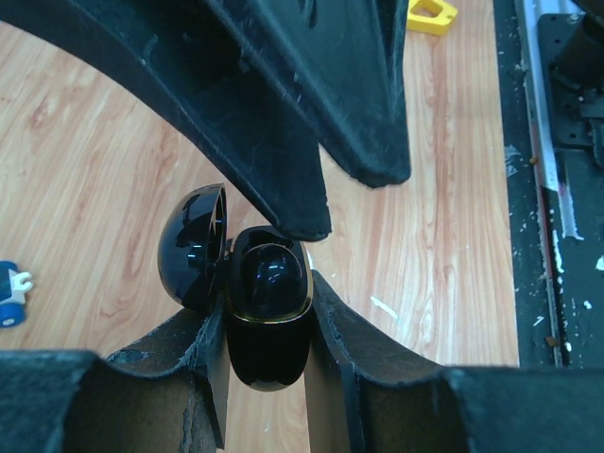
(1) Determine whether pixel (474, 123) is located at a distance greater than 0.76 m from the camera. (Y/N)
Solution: N
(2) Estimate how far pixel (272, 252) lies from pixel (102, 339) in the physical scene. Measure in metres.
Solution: 0.335 m
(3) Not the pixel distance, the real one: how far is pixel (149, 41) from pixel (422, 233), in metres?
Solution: 0.347 m
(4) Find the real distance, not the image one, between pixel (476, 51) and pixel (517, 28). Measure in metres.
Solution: 0.075 m
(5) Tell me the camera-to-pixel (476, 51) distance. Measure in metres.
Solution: 0.512 m
